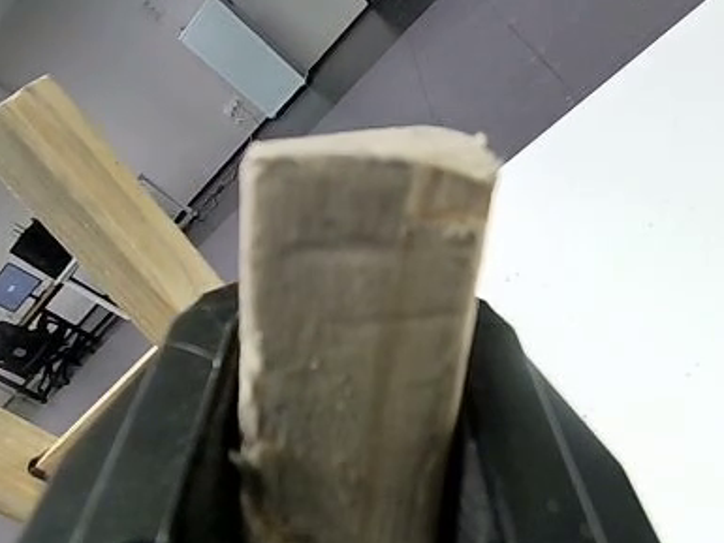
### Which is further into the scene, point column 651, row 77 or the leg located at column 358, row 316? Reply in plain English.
Point column 651, row 77, I'd say.

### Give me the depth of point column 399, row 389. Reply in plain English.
Close to 62 mm.

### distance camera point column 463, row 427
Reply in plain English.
I'd say 64 mm.

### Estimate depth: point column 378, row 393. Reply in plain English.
62 mm or so.

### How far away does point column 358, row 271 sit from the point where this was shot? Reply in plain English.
It's 59 mm away.

